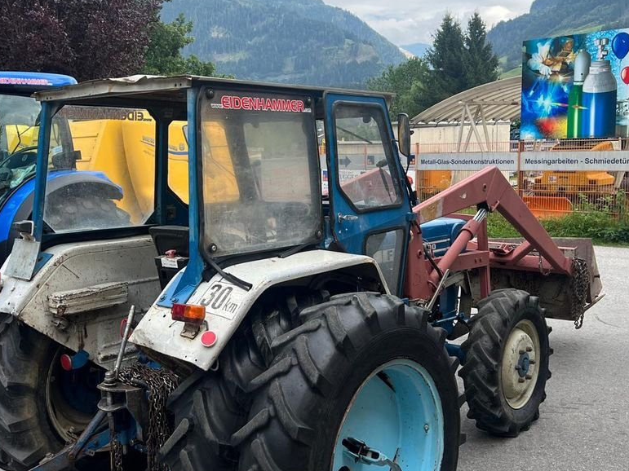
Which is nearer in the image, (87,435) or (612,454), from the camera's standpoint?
(87,435)

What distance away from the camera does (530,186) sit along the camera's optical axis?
1520 cm

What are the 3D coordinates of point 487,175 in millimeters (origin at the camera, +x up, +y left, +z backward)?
(440, -1269, -5168)

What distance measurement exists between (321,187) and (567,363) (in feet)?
12.1

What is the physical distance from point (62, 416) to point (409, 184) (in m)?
2.38

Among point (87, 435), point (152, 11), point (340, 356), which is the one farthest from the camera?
point (152, 11)

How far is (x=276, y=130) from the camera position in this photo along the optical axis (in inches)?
132

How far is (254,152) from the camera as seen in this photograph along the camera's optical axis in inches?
128

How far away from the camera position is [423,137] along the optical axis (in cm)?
3591

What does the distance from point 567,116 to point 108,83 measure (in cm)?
1507

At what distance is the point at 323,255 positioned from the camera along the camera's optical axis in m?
3.36

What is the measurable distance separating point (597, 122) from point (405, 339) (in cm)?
1439

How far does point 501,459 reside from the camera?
4303 mm

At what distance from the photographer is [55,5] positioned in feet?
43.7

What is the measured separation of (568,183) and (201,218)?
1294 centimetres

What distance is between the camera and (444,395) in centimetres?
328

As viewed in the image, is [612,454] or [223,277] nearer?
[223,277]

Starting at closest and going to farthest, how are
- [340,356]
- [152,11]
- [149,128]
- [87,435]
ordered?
[340,356], [87,435], [149,128], [152,11]

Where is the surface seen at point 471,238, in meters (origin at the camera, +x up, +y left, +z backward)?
(-0.02, -1.14, -5.12)

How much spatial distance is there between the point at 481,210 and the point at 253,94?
8.60 feet

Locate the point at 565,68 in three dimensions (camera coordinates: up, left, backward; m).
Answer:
(3.90, -5.85, -16.38)

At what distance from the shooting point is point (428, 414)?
3.30 metres

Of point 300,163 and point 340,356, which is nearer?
point 340,356
